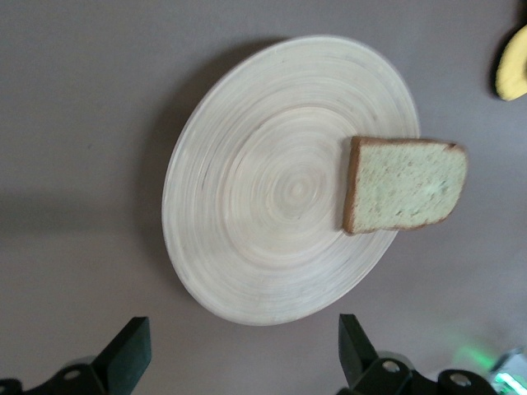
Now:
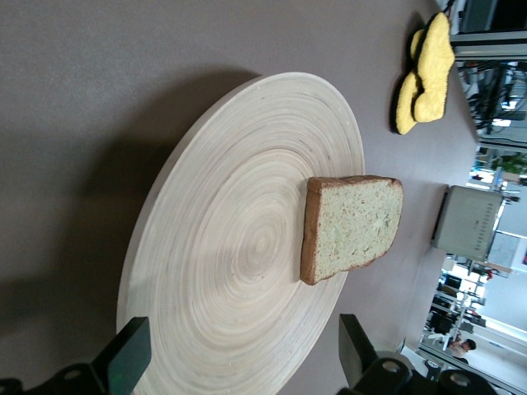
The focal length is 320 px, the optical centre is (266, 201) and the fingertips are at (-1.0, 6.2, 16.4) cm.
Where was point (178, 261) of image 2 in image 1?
[213, 184]
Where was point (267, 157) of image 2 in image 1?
[300, 113]
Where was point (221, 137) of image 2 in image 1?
[243, 92]
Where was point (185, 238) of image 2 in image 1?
[219, 168]
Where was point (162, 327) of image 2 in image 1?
[198, 228]
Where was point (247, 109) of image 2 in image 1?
[268, 70]
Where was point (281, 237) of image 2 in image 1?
[320, 186]
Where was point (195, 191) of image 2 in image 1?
[224, 133]
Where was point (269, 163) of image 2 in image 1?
[304, 118]
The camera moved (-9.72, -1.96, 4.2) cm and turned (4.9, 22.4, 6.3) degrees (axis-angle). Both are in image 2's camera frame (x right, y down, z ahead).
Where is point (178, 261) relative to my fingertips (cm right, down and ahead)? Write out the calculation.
Match in image 1: (213, 184)
Lens distortion: small
With the camera's turn undone = (213, 184) rotated by (-4.9, -22.4, -6.3) degrees = (67, 226)
Disparity in x = 67 - 178 = -111 px
Pixels from centre = 67 - 266 = -199 px
Depth = (focal length · move right - pixels from centre · move ahead) / disparity = (320 · (-9.72) - (-199) · 4.2) / (-111) = (-3110.4 - (-835.8)) / (-111) = -2274.6 / (-111) = 20.5 cm
Right of the camera = (x - centre x) · depth / focal length = (178 - 266) · 20.5 / 320 = -5.6 cm
Down from the camera = (y - centre y) · depth / focal length = (261 - 201) · 20.5 / 320 = 3.8 cm
From the fingertips = (right, down, depth) - fingertips = (-5.6, 3.8, 20.5) - (-1.0, 6.2, 16.4) = (-4.6, -2.4, 4.1) cm
Between the fingers? no
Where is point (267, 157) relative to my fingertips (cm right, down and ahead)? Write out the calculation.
Match in image 1: (300, 113)
Lens distortion: small
With the camera's turn undone = (300, 113) rotated by (-4.9, -22.4, -6.3) degrees = (164, 143)
Disparity in x = 164 - 267 = -103 px
Pixels from centre = 164 - 266 = -102 px
Depth = (focal length · move right - pixels from centre · move ahead) / disparity = (320 · (-9.72) - (-102) · 4.2) / (-103) = (-3110.4 - (-428.4)) / (-103) = -2682 / (-103) = 26.0 cm
Right of the camera = (x - centre x) · depth / focal length = (267 - 266) · 26.0 / 320 = 0.1 cm
Down from the camera = (y - centre y) · depth / focal length = (157 - 201) · 26.0 / 320 = -3.6 cm
From the fingertips = (right, down, depth) - fingertips = (0.1, -3.6, 26.0) - (-1.0, 6.2, 16.4) = (1.1, -9.8, 9.6) cm
Between the fingers? no
